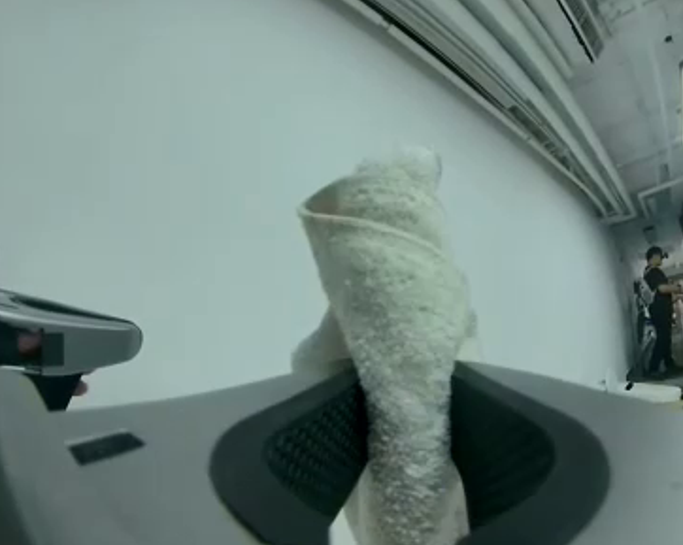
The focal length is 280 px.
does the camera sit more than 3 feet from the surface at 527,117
Yes

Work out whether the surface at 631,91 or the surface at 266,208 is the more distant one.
The surface at 631,91

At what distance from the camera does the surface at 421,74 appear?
4.2 feet

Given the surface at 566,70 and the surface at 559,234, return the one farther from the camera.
The surface at 559,234

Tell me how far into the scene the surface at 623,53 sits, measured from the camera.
3.3 feet

